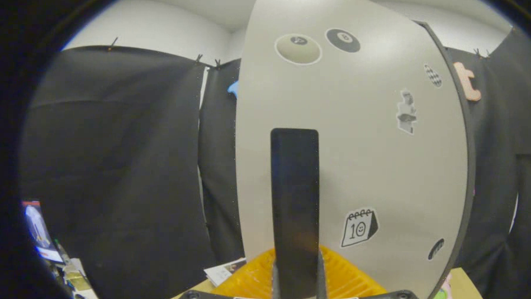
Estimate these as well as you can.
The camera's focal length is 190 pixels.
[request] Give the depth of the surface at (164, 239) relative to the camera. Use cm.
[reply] Around 80.9 centimetres.
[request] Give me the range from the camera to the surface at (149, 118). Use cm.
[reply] Around 85.8 centimetres.
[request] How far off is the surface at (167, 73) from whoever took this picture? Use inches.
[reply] Around 36.6 inches.
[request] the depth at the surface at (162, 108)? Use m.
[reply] Around 0.922 metres.
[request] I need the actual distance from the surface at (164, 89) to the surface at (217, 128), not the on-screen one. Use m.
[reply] Around 0.436 metres.
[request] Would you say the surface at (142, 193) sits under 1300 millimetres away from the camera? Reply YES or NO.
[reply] YES.
